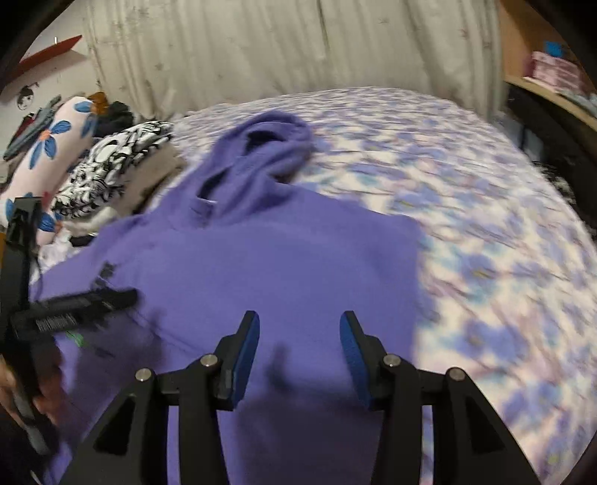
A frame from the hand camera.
Operator: Which of these two is further from the camera: point (x=131, y=162), point (x=156, y=309)? Answer in a sentence.
Robot: Point (x=131, y=162) is the farther one.
Operator: Which of these two is further from the camera: the blue-and-white floral sheet at (x=485, y=223), point (x=252, y=97)? Answer in a sentence.
Robot: Point (x=252, y=97) is the farther one.
Operator: Which of these two is further from the camera: point (x=166, y=250), point (x=430, y=138)? Answer in a sentence.
Robot: Point (x=430, y=138) is the farther one.
Operator: Which of these two is further from the camera: point (x=367, y=377), point (x=474, y=373)? Answer in a sentence.
Robot: Point (x=474, y=373) is the farther one.
Operator: Estimate, in the real 3D scene, the distance from the blue-and-white floral sheet at (x=485, y=223) to point (x=367, y=377). Tell me briefly.
Robot: Best guess: 30.0cm.
